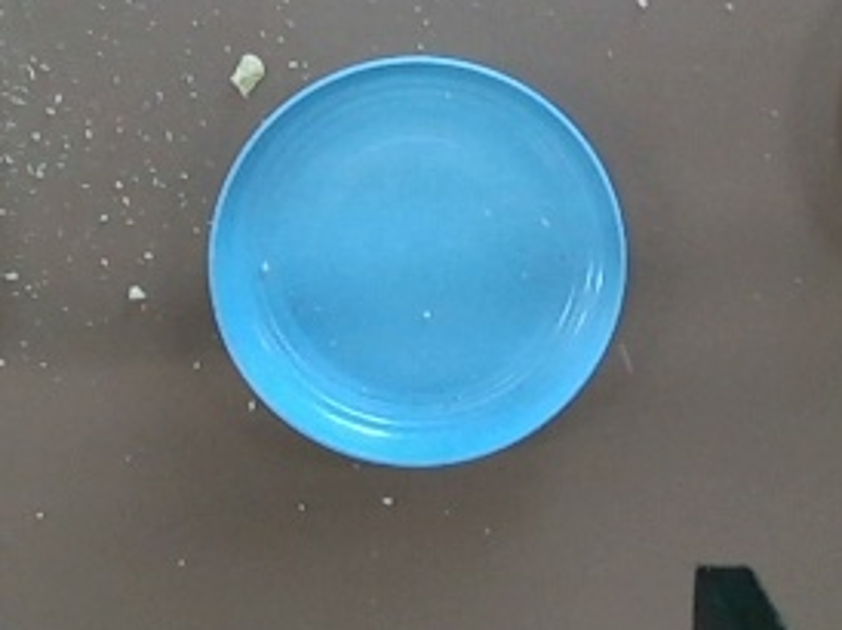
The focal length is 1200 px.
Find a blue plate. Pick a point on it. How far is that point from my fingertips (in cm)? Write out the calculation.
Where the fingertips would meet: pixel (347, 592), depth ≈ 16.4 cm
Blue plate: pixel (416, 259), depth ≈ 58.5 cm
Ahead = object depth − fingertip depth = 58.5 − 16.4 = 42.1 cm
Right of the fingertips ≈ 0.8 cm
Down from the fingertips ≈ -0.5 cm
Straight-line distance = √(ahead² + right² + down²) = √(42.1² + 0.8² + (-0.5)²) = 42.1 cm
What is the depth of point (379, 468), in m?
0.602
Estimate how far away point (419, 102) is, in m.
0.570
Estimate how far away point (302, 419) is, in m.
0.576
